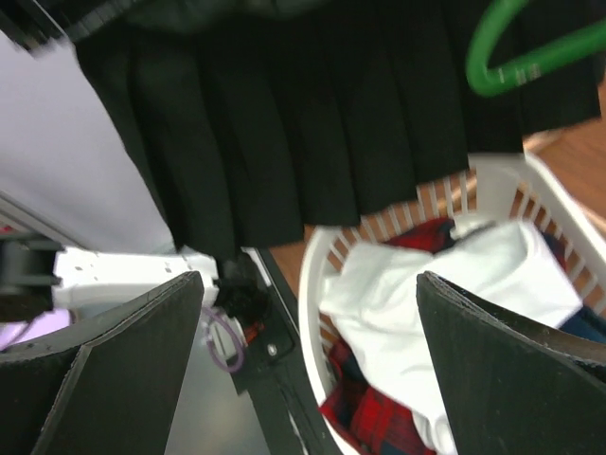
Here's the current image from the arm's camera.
> distance camera pixel [296, 374]
Tell me briefly.
About 56.8 centimetres.
> please estimate depth for pixel [150, 263]
Tell me briefly.
Somewhere near 48.1 centimetres.
> Where along the depth axis is pixel [357, 104], counting from the camera? Tell me briefly.
Estimated at 35.0 centimetres.
> dist pixel [576, 282] to pixel [91, 144]? Tell me briefly.
About 73.9 centimetres apart.
> How much distance separates the camera from pixel [334, 308]? Tell me briefly.
Around 42.3 centimetres.
> If I'm looking through this camera, how far away is pixel [91, 144]? Tell me briefly.
63.3 centimetres.
> Distance of pixel [314, 159] from the lens? Answer in a sentence.
The camera is 37.6 centimetres from pixel [314, 159].
> Please report the distance between the lens and pixel [576, 282]. Tell me briefly.
Close to 41.5 centimetres.
